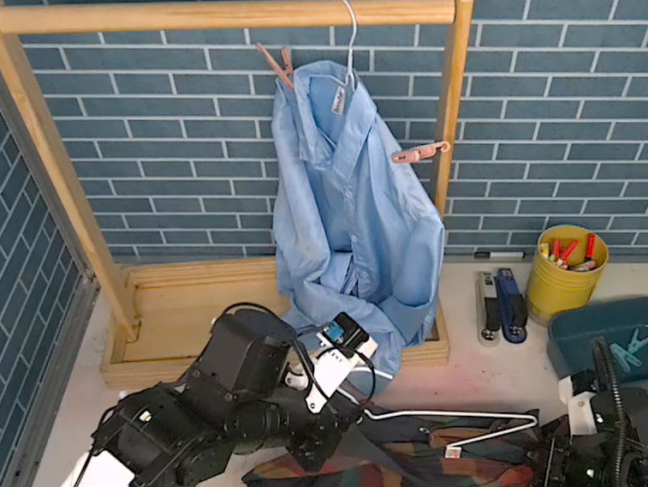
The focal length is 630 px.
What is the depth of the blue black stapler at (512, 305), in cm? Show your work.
True size ≈ 14.4 cm
Edge pixels: (505, 267), (519, 343)
Size in pixels = sqrt((519 - 505)^2 + (343 - 267)^2) = 77 px
Depth = focal length * true size / size in pixels = 630 * 14.4 / 77 = 117.8 cm
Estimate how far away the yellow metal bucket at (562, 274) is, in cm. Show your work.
True size ≈ 18.0 cm
Edge pixels: (541, 324), (582, 225)
Size in pixels = sqrt((582 - 541)^2 + (324 - 225)^2) = 107 px
Depth = focal length * true size / size in pixels = 630 * 18.0 / 107 = 106.0 cm
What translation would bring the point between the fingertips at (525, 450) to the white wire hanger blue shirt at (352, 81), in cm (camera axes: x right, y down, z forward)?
-22.4, -46.4, -4.1
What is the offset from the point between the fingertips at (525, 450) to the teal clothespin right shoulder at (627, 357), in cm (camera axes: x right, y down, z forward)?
24.0, -10.3, 25.8
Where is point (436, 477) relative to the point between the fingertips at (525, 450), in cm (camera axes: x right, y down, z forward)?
-12.1, 2.1, -5.4
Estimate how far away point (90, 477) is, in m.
0.452
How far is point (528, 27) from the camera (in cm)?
91.9
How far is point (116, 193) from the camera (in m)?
1.159
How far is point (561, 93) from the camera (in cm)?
100.4
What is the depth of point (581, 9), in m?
0.901
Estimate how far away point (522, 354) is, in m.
1.099
